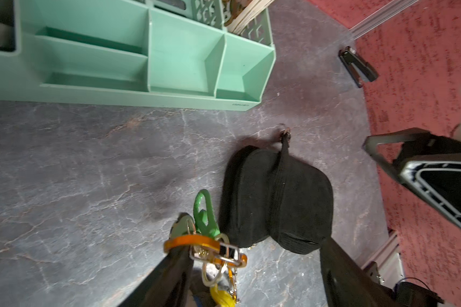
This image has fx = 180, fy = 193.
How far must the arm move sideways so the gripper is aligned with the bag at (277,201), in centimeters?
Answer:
Right: 3.2 cm
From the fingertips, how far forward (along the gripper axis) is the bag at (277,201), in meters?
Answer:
Approx. 0.150 m
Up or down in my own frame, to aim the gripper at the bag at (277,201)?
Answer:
Down
